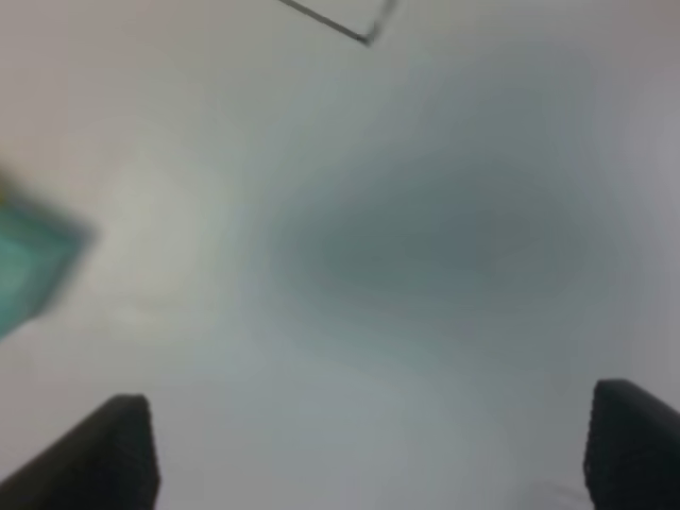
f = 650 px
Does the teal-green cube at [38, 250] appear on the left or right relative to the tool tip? left
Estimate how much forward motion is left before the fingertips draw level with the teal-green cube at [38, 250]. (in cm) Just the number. 13.3
